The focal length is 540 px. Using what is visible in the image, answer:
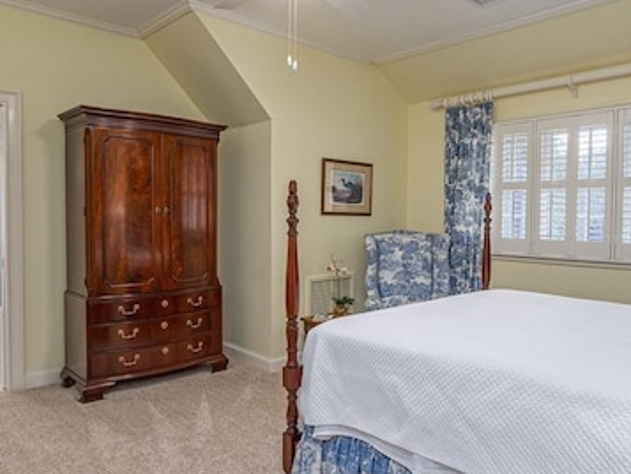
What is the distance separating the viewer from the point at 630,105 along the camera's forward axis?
3892mm

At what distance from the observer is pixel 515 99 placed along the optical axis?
4586 millimetres

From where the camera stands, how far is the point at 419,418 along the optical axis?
1784 mm

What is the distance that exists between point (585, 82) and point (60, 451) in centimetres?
430

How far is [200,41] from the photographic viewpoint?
159 inches

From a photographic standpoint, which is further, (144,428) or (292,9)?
(292,9)

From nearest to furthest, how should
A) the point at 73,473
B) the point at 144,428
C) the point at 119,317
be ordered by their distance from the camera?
the point at 73,473 → the point at 144,428 → the point at 119,317

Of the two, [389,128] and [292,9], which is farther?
[389,128]

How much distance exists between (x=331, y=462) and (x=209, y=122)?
330cm

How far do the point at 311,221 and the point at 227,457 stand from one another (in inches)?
89.2

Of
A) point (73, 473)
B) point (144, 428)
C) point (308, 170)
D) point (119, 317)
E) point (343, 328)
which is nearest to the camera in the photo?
point (343, 328)

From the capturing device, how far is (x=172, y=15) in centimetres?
391

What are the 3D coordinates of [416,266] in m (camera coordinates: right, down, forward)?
(0.91, 0.26, 4.80)

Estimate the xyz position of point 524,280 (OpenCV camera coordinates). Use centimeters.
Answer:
(180, 37, 456)

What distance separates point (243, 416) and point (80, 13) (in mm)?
3040

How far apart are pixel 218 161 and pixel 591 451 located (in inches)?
155

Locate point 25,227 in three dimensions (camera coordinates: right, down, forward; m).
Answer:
(-2.03, -0.07, 3.98)

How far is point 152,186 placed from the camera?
398 centimetres

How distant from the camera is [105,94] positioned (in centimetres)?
428

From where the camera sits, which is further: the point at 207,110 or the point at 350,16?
the point at 207,110

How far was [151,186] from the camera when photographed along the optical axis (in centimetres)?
397

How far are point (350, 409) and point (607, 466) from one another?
0.91 meters

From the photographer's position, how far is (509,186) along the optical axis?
4.67 metres
